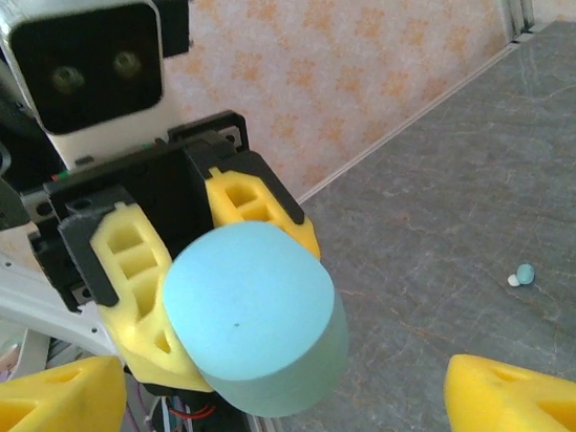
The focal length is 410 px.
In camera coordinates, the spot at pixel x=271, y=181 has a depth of 15.7 cm.
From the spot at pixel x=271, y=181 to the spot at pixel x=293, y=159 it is 62.6 cm.
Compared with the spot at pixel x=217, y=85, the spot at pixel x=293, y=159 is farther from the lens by 11.0 cm.
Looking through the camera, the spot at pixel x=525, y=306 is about 40.6 cm away.
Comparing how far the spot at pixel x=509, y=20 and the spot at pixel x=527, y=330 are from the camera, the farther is the spot at pixel x=509, y=20.
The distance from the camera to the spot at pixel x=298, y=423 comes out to 44.4 cm.
